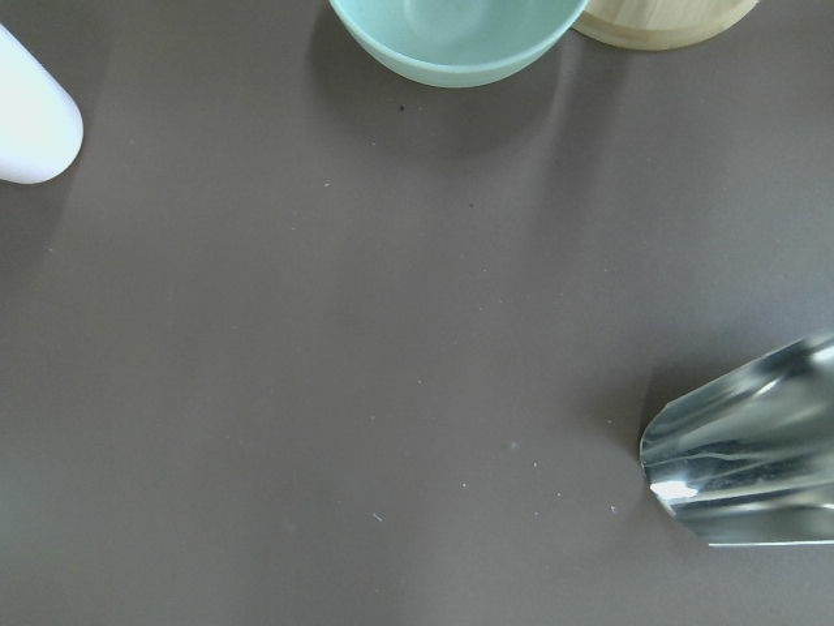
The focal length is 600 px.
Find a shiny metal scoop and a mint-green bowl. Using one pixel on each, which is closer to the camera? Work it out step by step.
Shiny metal scoop: at (736, 455), depth: about 29.0 cm
Mint-green bowl: at (435, 42), depth: about 32.3 cm
Depths: 29.0 < 32.3
Closer: shiny metal scoop
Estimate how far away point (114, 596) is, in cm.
30.5
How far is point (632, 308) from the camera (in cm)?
31.3
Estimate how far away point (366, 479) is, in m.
0.308
